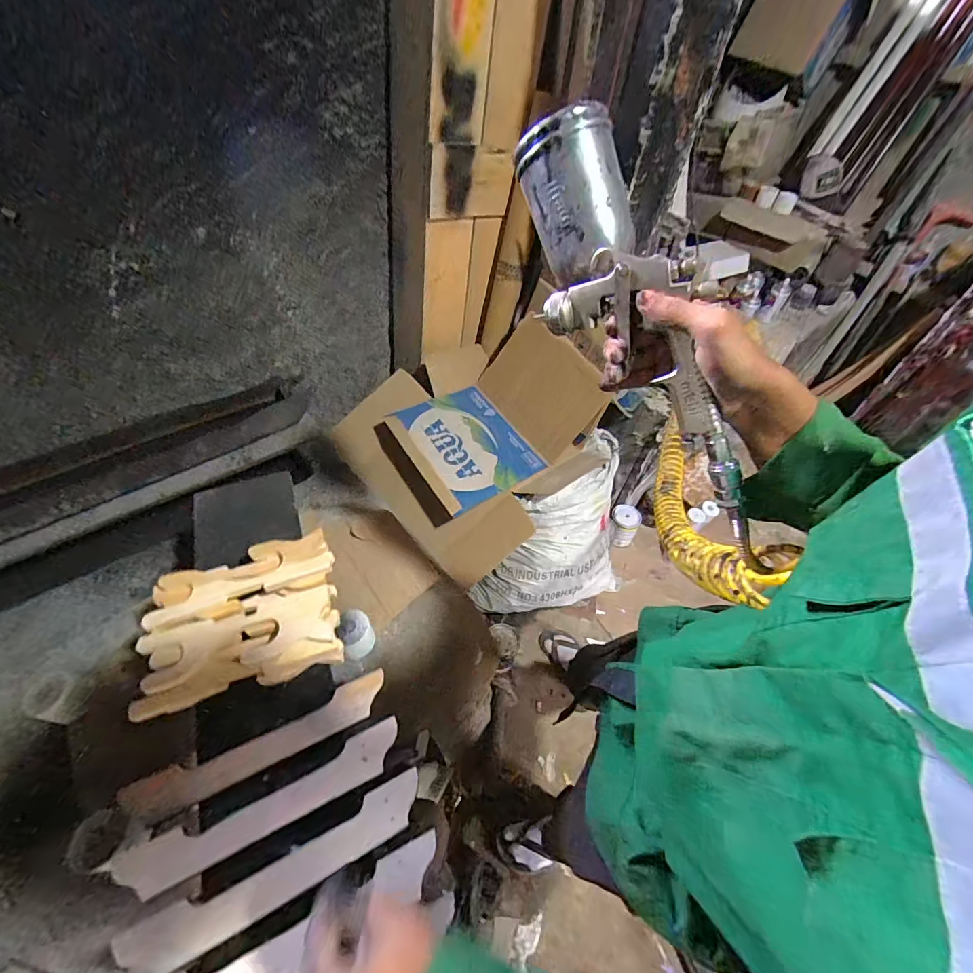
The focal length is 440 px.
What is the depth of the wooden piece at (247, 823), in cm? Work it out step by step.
Edges: (114, 882), (393, 741)
Physical size ≈ 34.0 cm
Size in the image = √((393 - 114)² + (882 - 741)²) = 313 px
Distance = focal length · physical size / size in the image = 440 · 34.0 / 313 = 47.8 cm
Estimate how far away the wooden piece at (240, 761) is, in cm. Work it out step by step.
Edges: (121, 808), (381, 687)
Physical size ≈ 33.7 cm
Size in the image = √((381 - 121)² + (808 - 687)²) = 287 px
Distance = focal length · physical size / size in the image = 440 · 33.7 / 287 = 51.7 cm
